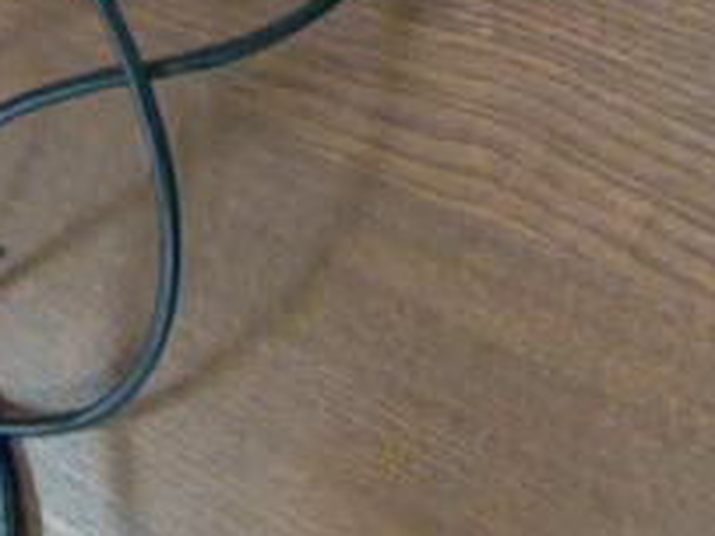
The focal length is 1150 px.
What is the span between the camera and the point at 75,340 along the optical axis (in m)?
0.344

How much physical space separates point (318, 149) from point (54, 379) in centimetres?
10.7

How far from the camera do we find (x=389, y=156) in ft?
1.037

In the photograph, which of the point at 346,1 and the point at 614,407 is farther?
the point at 346,1

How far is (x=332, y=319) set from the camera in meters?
0.315

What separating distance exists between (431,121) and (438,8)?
0.033m

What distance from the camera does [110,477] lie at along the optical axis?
33.3 centimetres

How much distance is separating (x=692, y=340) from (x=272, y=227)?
0.116 meters

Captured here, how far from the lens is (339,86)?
1.065 ft

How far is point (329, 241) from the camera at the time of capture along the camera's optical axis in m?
0.318

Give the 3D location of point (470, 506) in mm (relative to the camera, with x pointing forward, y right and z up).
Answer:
(294, 27, -58)

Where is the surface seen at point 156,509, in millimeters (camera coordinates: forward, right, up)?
(326, -57, -67)

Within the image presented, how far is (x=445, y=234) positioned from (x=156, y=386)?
0.095m

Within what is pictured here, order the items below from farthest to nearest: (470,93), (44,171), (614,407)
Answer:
1. (44,171)
2. (470,93)
3. (614,407)

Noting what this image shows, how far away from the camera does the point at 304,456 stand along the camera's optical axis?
0.312 meters

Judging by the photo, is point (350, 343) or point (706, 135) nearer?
point (706, 135)

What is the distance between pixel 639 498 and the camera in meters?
0.280

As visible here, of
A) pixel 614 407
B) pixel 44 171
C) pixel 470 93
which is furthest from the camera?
pixel 44 171

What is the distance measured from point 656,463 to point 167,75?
17.7 cm

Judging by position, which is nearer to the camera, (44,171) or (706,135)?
(706,135)

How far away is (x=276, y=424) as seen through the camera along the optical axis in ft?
1.037

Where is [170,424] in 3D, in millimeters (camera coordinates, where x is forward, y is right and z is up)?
(328, -54, -44)

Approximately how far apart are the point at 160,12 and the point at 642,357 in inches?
7.01
